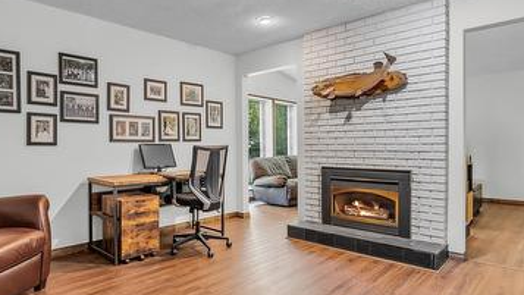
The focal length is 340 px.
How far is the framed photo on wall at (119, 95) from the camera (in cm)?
402.3
